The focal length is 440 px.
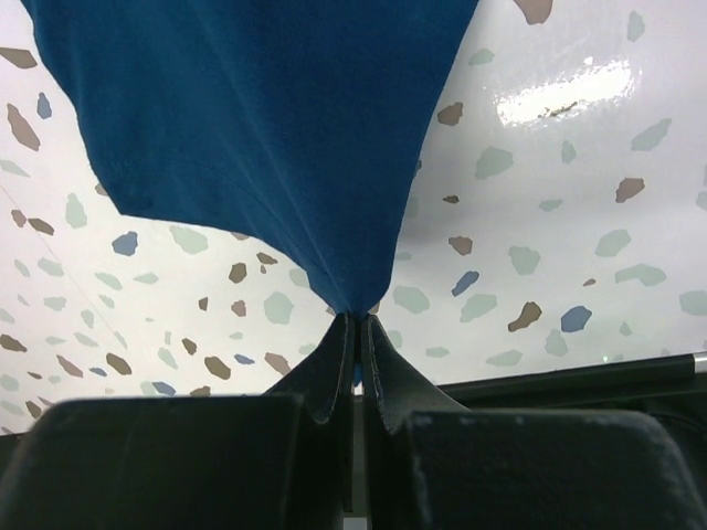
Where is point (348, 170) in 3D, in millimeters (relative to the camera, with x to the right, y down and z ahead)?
(-5, -39, 166)

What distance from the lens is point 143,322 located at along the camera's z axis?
250mm

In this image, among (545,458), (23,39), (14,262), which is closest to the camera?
(545,458)

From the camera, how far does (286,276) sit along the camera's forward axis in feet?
0.703

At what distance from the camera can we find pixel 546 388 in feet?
0.723

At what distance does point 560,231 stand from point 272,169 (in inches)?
4.74

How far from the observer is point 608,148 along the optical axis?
15.8cm

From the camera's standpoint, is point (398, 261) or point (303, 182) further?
point (398, 261)

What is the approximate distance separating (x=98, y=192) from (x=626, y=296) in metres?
0.248

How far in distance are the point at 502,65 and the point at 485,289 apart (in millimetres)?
94

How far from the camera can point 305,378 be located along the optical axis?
0.089 meters

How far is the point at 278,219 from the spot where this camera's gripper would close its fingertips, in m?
0.065

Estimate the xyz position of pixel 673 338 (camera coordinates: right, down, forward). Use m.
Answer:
(0.141, 0.030, 0.195)

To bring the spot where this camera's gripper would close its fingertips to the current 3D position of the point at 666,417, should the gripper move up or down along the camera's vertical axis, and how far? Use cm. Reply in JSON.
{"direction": "down", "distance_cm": 5.1}

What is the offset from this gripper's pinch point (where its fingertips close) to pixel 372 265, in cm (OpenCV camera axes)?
(0.5, -2.0, 1.1)

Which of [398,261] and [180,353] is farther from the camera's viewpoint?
[180,353]

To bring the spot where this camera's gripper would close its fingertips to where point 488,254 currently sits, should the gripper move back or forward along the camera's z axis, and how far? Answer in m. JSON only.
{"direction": "forward", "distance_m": 0.039}

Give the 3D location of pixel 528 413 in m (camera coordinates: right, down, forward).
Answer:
(0.013, 0.011, 0.033)

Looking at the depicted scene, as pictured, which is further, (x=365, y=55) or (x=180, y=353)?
(x=180, y=353)

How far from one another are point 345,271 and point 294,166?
0.046 metres

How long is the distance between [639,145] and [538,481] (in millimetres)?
165

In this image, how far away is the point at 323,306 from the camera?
0.221m

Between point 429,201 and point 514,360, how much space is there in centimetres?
9.6

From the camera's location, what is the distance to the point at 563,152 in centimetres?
16.1

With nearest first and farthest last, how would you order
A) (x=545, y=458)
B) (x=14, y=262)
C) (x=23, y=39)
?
(x=545, y=458)
(x=23, y=39)
(x=14, y=262)

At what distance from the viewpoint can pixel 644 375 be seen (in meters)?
0.206

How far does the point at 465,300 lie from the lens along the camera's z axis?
0.204m
